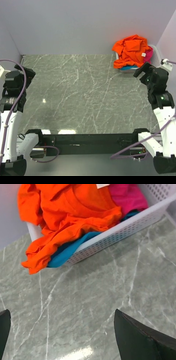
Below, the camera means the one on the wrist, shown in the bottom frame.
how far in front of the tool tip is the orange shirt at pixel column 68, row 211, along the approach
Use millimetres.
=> 348
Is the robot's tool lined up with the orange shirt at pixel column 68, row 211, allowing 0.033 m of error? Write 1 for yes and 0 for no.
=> 0
